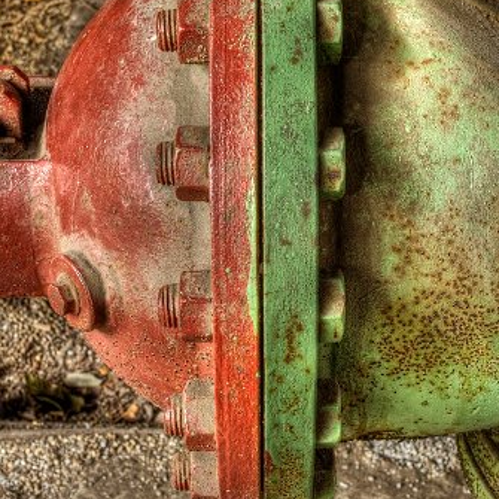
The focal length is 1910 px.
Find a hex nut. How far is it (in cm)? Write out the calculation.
Pixel: (185, 164)
Opposite edges: (185, 127), (186, 200)
Size in pixels = sqrt((186 - 185)^2 + (200 - 127)^2) = 73 px
Real size: about 4.4 cm
Depth = focal length * real size / size in pixels = 1910 * 4.4 / 73 = 115.1 cm
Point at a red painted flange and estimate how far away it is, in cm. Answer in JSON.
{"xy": [237, 180], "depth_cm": 112.5}
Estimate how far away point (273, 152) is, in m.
1.127
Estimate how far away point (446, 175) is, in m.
1.199
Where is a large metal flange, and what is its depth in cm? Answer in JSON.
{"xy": [259, 185], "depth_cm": 112.8}
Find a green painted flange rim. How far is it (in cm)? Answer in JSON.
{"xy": [291, 185], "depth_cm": 112.8}
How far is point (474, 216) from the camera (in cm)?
120.5
